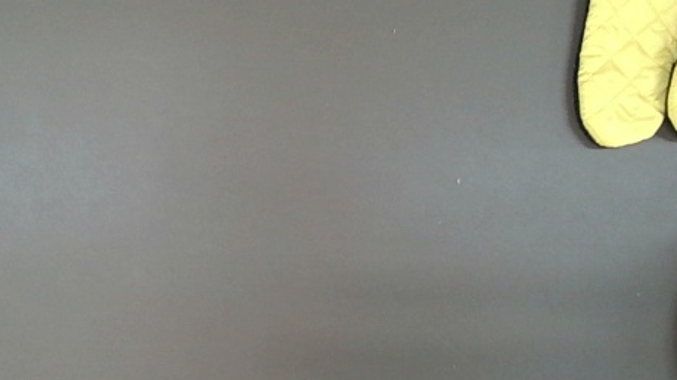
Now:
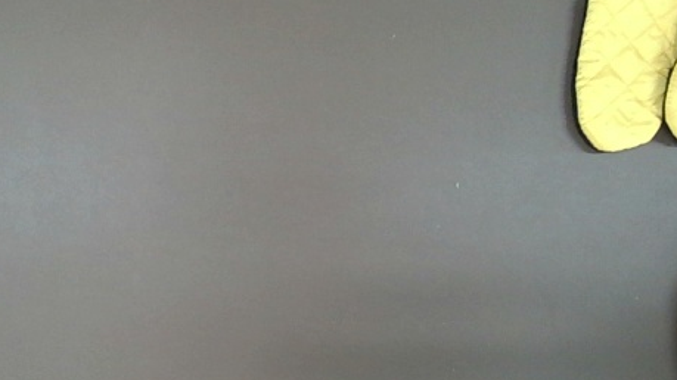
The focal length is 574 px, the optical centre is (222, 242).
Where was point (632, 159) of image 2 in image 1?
[634, 155]
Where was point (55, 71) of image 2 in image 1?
[54, 66]
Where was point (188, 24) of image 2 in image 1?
[187, 19]
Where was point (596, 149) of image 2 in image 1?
[598, 145]
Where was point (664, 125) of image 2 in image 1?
[666, 121]
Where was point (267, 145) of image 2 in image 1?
[267, 140]
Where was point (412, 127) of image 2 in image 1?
[413, 122]
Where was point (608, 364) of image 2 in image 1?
[609, 361]
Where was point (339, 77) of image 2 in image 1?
[340, 72]
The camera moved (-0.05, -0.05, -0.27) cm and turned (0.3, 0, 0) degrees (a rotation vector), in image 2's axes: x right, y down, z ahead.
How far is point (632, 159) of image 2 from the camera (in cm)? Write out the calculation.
Same point in image 1: (634, 155)
Lens distortion: small
Corrected for the turn = (634, 155) rotated by (-0.3, 0, 0) degrees = (634, 158)
Disparity in x = 634 - 632 = 2 px, too small to triangulate
Depth: about 63.5 cm
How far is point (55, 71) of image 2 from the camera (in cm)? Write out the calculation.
Same point in image 1: (54, 66)
Lens distortion: small
Corrected for the turn = (54, 66) rotated by (-0.3, 0, 0) degrees = (54, 69)
Disparity in y = 69 - 71 = -2 px, too small to triangulate
Depth: about 62.7 cm
